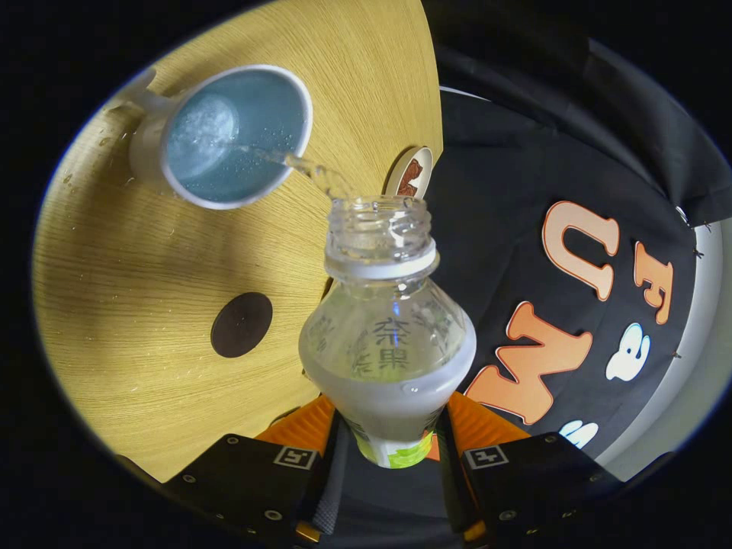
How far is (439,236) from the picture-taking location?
0.648 m

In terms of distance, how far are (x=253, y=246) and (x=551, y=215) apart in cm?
75.5

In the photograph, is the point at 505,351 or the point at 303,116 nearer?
the point at 303,116

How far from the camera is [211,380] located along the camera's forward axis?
0.862 feet

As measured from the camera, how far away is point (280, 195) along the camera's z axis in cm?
25.4

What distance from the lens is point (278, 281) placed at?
0.328 meters

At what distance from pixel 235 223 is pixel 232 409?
352mm

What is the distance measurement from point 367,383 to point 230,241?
0.220 metres

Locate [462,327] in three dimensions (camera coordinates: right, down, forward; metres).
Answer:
(0.033, 0.021, 0.081)

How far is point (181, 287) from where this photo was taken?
0.615 ft

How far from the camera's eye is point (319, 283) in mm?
430

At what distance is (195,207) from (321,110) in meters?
0.176

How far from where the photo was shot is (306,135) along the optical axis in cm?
10.8

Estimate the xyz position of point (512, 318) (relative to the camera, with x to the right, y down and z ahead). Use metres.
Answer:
(0.367, 0.126, 0.547)

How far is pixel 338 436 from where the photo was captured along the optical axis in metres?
0.087

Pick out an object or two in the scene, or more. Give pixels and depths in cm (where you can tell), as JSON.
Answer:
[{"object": "bottle", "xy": [387, 335], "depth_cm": 7.4}, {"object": "wooden table", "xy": [128, 290]}, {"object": "cup", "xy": [235, 137], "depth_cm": 12.6}]

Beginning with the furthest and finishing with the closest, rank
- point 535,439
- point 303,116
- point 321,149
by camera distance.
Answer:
point 321,149 > point 303,116 > point 535,439

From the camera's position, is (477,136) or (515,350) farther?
(477,136)
